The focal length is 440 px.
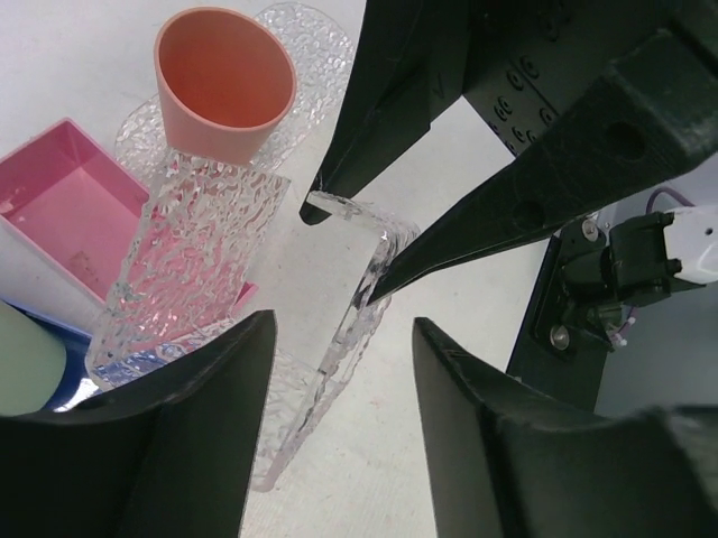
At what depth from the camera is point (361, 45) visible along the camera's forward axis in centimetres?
12.4

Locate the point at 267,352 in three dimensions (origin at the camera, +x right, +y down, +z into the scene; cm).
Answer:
(-2.9, 2.6, 14.3)

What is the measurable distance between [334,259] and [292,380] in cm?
22.2

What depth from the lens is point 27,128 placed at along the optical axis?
33.5cm

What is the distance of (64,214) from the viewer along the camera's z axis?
32.9 cm

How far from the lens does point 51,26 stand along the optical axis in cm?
35.8

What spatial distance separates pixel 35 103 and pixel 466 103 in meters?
0.445

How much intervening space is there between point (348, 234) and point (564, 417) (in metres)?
0.375

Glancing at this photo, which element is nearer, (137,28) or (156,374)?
(156,374)

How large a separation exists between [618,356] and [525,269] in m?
0.183

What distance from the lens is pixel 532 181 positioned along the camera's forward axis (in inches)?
4.12

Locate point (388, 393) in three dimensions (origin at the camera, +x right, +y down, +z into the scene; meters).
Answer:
(0.030, 0.113, 0.416)

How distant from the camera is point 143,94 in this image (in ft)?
1.240

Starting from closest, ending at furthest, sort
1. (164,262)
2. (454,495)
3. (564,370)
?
1. (454,495)
2. (164,262)
3. (564,370)

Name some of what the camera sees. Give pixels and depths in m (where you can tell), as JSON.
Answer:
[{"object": "salmon cup", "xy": [226, 79], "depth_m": 0.301}, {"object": "round clear textured plate", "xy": [309, 34]}]

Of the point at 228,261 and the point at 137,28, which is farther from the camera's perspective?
the point at 137,28

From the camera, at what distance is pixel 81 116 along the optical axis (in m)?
0.353

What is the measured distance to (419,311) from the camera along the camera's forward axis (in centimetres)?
45.0
